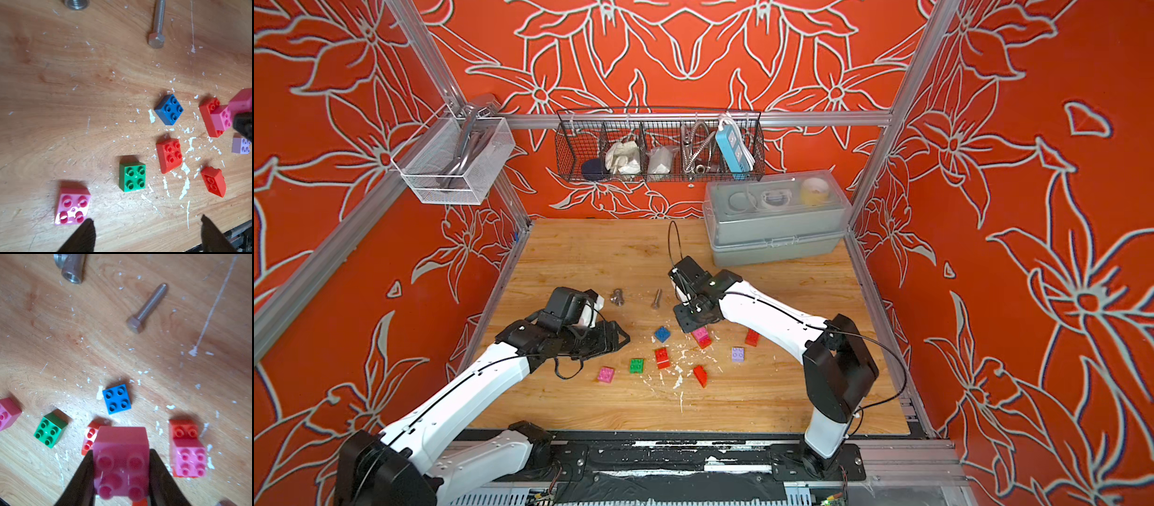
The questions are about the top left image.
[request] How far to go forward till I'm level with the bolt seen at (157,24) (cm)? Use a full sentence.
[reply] The along-axis distance from the fingertips to the bolt seen at (157,24) works out to 20.2 centimeters.
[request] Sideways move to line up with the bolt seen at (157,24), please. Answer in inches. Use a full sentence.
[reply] To be in line with the bolt seen at (157,24), the fingertips should slide 0.7 inches right.
